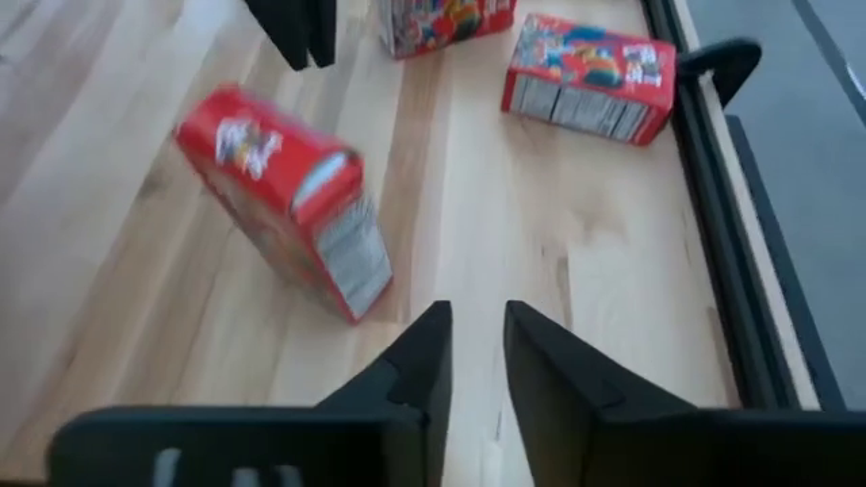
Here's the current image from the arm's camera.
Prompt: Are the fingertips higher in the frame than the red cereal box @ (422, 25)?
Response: No.

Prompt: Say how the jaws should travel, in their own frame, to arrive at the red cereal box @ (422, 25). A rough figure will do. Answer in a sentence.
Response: It needs 1 inch left, 4 inches up and 12 inches forward.

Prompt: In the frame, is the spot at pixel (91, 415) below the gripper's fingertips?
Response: Yes.

